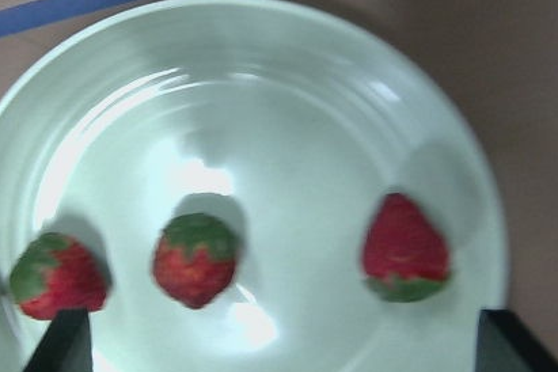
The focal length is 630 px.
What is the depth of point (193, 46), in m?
0.248
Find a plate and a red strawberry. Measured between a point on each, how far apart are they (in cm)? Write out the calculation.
Plate: at (261, 113), depth ≈ 25.5 cm
Red strawberry: at (406, 258), depth ≈ 23.6 cm
Offset across the image ≈ 7.6 cm
Depth offset = 25.5 - 23.6 = 1.9 cm
Straight-line distance = √(offset across the image² + depth offset²) = √(7.6² + 1.9²) = 7.8 cm
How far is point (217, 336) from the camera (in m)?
0.277
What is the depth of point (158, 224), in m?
0.270
